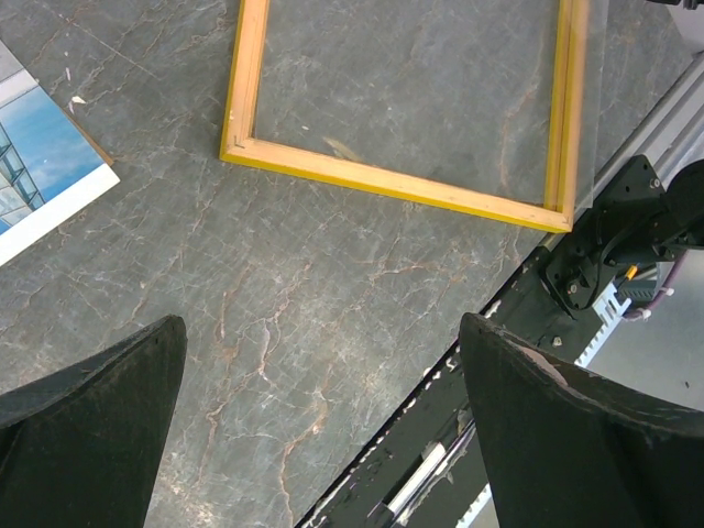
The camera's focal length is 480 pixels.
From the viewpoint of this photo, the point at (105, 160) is 30 centimeters away.
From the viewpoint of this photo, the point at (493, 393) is 12 centimeters away.
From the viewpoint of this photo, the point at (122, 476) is 10 centimeters away.
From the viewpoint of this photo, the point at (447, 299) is 42 centimeters away.
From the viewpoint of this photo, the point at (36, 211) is 28 centimeters away.
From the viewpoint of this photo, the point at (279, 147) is 34 centimeters away.
